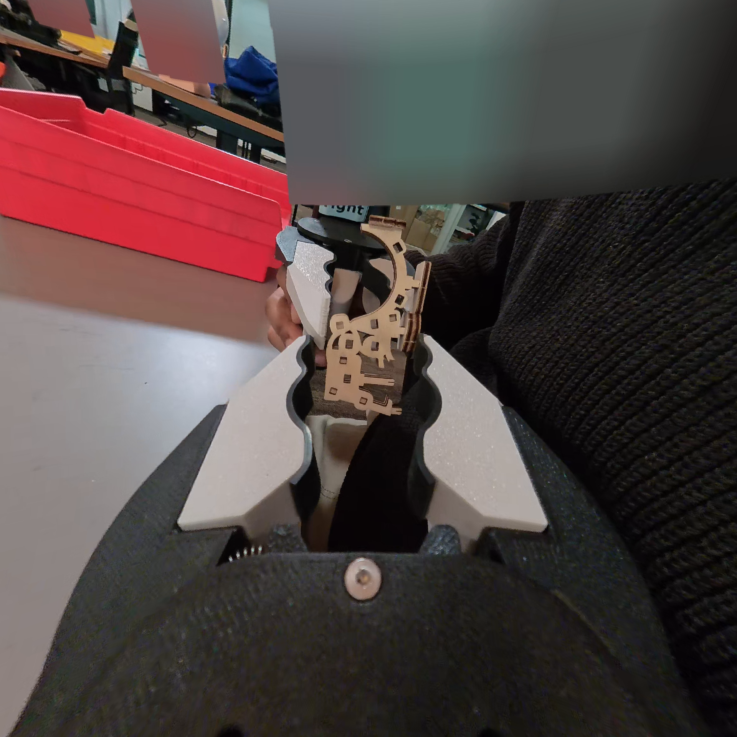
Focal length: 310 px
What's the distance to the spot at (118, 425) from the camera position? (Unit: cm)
approx. 19.0 cm
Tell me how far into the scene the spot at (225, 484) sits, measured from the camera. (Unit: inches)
approx. 2.7 in
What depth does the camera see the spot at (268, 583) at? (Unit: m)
approx. 0.049 m
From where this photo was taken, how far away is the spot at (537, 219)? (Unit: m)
approx. 0.213 m
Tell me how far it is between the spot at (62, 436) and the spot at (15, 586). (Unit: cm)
approx. 7.7 cm
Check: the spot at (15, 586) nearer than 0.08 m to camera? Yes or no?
no
